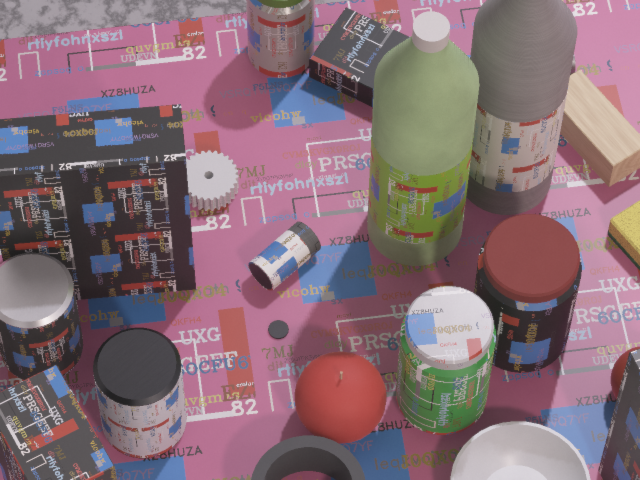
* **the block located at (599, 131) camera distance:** 2.13 m
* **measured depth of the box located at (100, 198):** 1.94 m
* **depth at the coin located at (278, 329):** 2.07 m
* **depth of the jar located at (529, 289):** 1.93 m
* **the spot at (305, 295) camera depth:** 2.09 m
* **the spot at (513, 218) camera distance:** 1.97 m
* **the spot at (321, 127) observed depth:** 2.18 m
